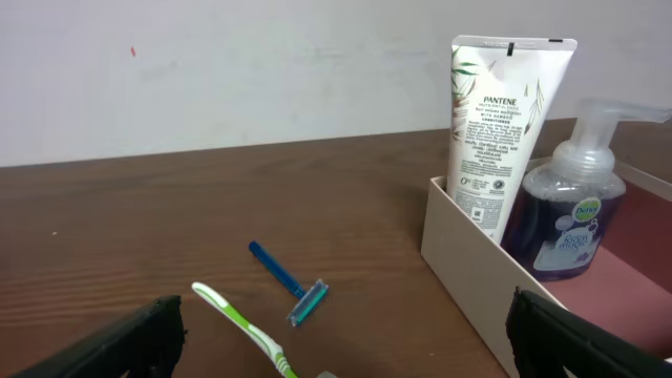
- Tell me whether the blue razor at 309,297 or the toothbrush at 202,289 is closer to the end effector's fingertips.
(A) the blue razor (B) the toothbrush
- (A)
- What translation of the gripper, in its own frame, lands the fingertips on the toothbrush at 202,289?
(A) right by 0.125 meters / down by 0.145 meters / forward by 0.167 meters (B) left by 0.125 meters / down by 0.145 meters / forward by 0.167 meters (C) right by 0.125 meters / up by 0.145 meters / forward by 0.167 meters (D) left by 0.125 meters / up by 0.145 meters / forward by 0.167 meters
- (B)
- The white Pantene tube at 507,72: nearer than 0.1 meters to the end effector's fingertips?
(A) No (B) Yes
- (A)
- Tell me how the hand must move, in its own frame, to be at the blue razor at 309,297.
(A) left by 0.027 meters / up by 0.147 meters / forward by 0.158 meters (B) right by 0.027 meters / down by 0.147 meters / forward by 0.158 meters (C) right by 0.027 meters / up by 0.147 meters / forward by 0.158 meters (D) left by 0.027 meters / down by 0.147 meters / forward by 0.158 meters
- (D)
